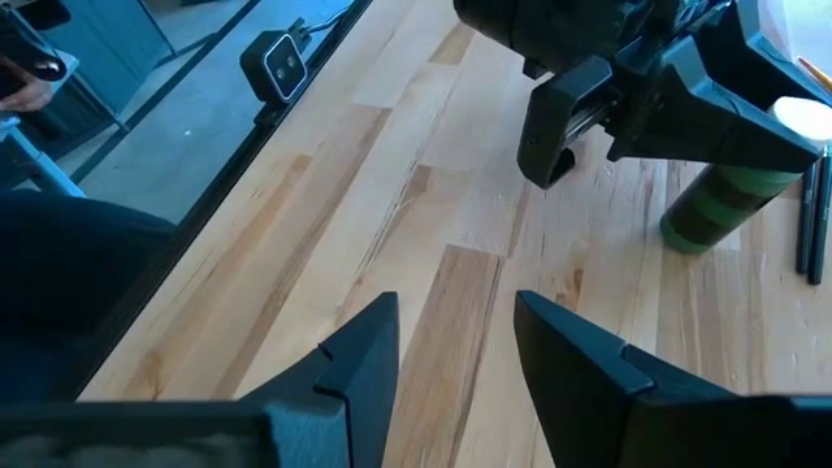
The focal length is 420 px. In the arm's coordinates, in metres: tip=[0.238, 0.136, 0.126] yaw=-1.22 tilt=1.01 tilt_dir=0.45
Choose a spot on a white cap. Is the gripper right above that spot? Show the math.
White cap: pixel (804, 115)
Going straight down, the gripper lands at: (486, 424)
Gap right in the image ≈ 0.145 m
Gap up in the image ≈ 0.095 m
Image right, in the arm's axes = (cos(yaw), sin(yaw)) = (cos(-1.22), sin(-1.22)) = (0.344, -0.939)
Image up, in the arm's axes = (-sin(yaw), cos(yaw)) = (0.939, 0.344)
Move = gap right * image right + gap up * image up = 0.145 * (0.344, -0.939) + 0.095 * (0.939, 0.344) = (0.139, -0.103) m
New position = tip + move = (0.238, 0.136) + (0.139, -0.103) = (0.377, 0.033) m
Distance to move = sqrt(0.139^2 + (-0.103)^2) = 0.173 m
Lined up (within 0.02 m)? 0.173 >= 0.02, so no
